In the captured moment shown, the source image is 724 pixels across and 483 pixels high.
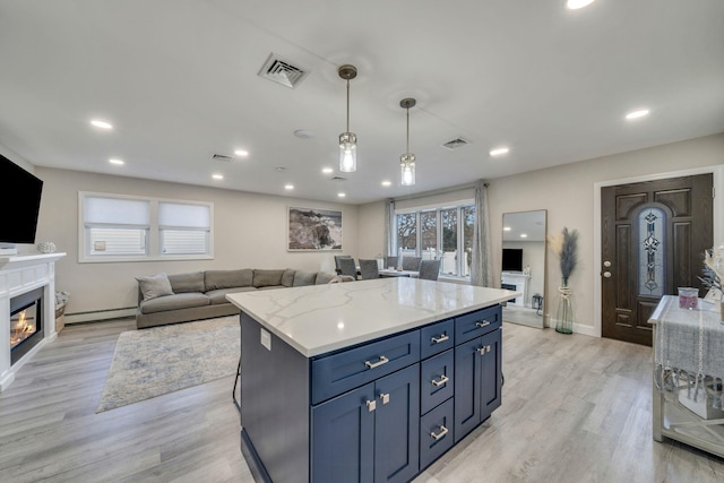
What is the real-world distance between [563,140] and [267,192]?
18.3ft

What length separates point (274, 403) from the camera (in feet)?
4.57

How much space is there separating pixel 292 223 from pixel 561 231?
555 centimetres

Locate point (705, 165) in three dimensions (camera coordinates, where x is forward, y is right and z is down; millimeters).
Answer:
(3121, 3892, -859)

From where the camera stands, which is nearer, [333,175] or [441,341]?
[441,341]

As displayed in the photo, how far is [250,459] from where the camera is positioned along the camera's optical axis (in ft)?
5.51

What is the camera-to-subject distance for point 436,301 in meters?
1.87

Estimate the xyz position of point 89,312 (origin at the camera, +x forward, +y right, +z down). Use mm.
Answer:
(4637, -4582, 1200)

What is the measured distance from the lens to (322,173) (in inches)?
186

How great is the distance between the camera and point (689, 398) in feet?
6.08

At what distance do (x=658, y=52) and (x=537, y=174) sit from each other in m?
2.94

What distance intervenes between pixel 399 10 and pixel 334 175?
3513 millimetres

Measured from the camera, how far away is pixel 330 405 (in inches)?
44.4

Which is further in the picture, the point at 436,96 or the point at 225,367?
the point at 225,367

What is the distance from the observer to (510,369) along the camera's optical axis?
2930 millimetres

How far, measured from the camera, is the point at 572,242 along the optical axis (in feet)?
13.4

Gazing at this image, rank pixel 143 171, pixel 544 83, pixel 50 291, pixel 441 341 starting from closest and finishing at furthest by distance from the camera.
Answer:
pixel 441 341
pixel 544 83
pixel 50 291
pixel 143 171

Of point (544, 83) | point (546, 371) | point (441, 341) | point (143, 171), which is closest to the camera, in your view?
point (441, 341)

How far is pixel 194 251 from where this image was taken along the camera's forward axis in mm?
5672

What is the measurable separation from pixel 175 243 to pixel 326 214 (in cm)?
353

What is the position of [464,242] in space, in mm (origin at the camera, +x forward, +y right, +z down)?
(5844, 2173, 24)

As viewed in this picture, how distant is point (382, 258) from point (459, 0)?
590cm

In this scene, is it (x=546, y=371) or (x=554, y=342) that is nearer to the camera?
(x=546, y=371)
